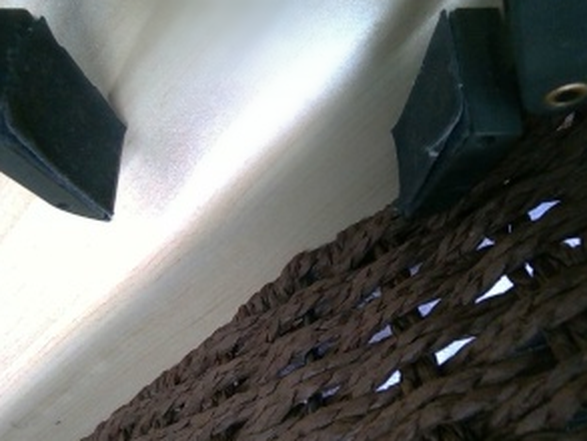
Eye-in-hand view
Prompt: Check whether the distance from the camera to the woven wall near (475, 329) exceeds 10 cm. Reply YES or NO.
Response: NO

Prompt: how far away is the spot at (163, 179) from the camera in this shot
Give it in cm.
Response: 11.4 cm

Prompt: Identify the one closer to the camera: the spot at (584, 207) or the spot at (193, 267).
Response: The spot at (584, 207)

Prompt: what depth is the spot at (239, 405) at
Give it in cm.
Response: 10.1 cm

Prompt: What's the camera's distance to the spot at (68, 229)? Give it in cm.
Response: 12.2 cm

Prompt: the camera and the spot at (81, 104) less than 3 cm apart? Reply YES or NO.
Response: NO

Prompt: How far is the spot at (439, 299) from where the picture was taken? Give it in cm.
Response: 6.9 cm

